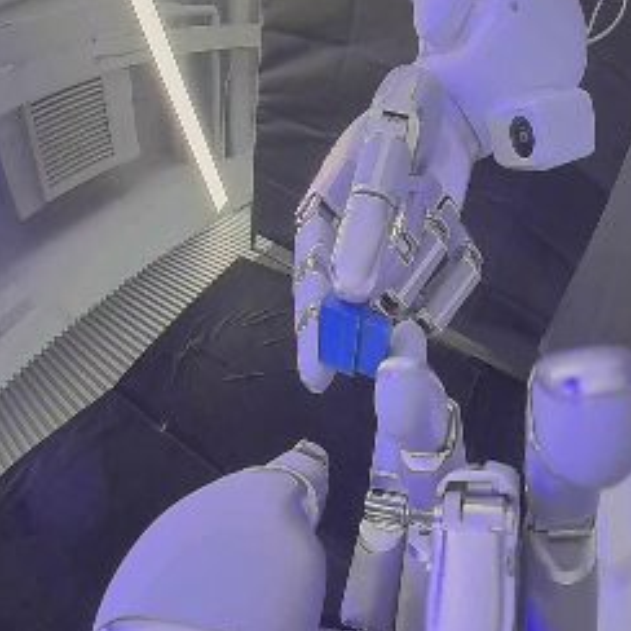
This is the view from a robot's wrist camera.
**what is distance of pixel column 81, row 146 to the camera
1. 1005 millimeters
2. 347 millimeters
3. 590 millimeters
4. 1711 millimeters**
4

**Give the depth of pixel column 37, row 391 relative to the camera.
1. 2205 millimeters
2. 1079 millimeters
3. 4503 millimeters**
2

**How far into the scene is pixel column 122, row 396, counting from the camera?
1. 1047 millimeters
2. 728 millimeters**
1

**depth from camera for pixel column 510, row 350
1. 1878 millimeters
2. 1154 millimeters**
2

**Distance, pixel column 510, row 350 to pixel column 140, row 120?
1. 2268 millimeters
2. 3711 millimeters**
1

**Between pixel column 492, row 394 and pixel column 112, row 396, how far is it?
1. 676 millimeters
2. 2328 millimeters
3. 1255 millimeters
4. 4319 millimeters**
3

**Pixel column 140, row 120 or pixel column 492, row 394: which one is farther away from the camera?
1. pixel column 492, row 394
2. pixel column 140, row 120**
2

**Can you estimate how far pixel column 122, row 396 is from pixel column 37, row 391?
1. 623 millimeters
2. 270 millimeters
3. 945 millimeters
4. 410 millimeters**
4

